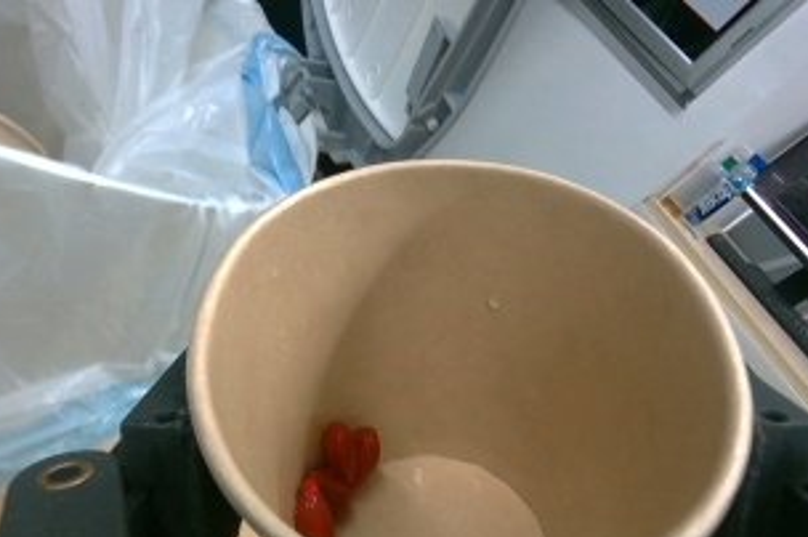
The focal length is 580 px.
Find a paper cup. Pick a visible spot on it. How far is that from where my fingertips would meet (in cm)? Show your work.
Where the fingertips would meet: pixel (437, 352), depth ≈ 11.2 cm
Paper cup: pixel (469, 400), depth ≈ 14.3 cm
Forward = object depth - fingertip depth = 14.3 - 11.2 = 3.1 cm
Right of the fingertips ≈ 1.0 cm
Down from the fingertips ≈ 1.4 cm
Distance = √(forward² + right² + down²) = √(3.1² + 1.0² + 1.4²) = 3.5 cm
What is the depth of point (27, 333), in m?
0.173
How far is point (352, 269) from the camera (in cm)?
10.7
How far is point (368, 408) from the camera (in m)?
0.145
